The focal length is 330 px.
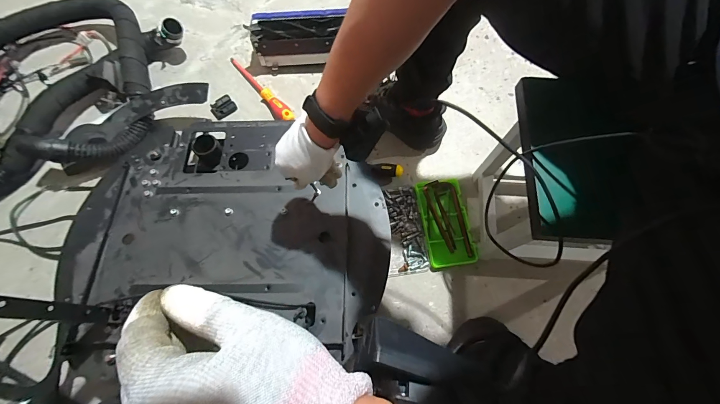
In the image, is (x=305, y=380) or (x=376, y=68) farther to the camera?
(x=376, y=68)

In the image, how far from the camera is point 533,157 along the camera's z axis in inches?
16.99

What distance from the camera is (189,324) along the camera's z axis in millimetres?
156

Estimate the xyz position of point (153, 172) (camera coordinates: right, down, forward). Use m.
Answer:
(-0.399, -0.058, 0.628)

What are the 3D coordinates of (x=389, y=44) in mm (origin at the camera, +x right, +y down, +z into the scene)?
(29, -151, 311)

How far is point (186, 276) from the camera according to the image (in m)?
0.552

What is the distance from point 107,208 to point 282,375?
2.141ft

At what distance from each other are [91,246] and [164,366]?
59.7cm

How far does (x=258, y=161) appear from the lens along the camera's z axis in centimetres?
63.5

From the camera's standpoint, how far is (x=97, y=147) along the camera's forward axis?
27.35 inches

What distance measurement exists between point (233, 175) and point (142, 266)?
0.218m

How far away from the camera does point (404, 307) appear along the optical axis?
64.9 cm

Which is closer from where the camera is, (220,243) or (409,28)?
(409,28)

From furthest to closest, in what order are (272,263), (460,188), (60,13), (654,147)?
(60,13)
(460,188)
(272,263)
(654,147)

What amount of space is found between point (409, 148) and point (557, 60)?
397 millimetres

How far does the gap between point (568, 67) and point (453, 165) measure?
1.254ft

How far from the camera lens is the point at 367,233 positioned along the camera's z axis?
568 mm

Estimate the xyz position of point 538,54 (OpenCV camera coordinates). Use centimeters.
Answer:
(22.1, -18.3, 40.2)

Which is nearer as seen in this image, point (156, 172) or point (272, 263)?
point (272, 263)

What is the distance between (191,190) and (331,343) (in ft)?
1.251

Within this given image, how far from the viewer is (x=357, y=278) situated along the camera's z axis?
0.537m

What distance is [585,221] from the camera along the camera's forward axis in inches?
15.38

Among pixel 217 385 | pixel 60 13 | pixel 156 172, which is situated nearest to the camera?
pixel 217 385
